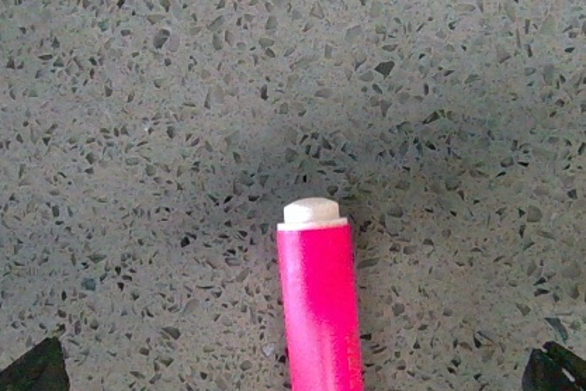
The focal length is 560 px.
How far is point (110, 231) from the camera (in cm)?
13.2
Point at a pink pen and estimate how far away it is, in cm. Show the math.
Position in the image: (312, 238)
Opposite edges: (291, 385), (361, 378)
Size in the image = √((361 - 291)² + (385 - 378)²) = 70 px
Physical size ≈ 1.4 cm
Distance = focal length × physical size / size in the image = 560 × 1.4 / 70 = 11.2 cm
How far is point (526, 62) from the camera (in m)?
0.112
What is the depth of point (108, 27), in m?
0.129
